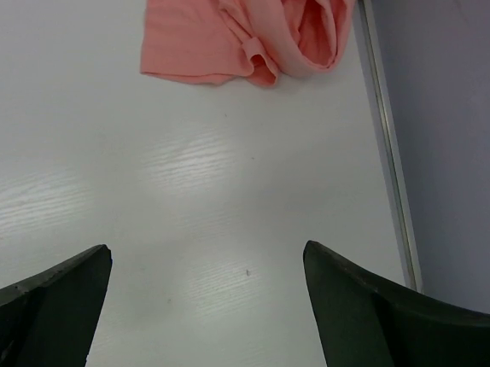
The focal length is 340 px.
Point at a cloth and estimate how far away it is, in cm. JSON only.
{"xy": [212, 42], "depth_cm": 34.9}
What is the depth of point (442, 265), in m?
0.424
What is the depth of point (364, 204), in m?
0.404
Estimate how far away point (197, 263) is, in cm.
36.6
